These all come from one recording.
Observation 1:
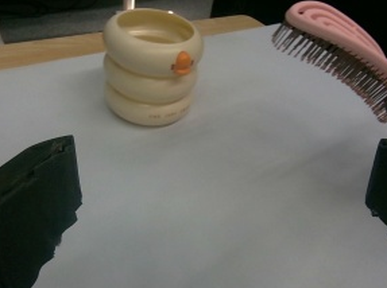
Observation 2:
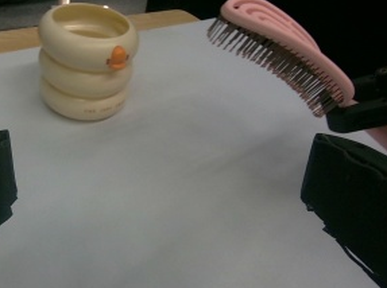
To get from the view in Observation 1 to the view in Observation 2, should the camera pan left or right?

Right

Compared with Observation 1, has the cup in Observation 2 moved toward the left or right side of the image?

Left

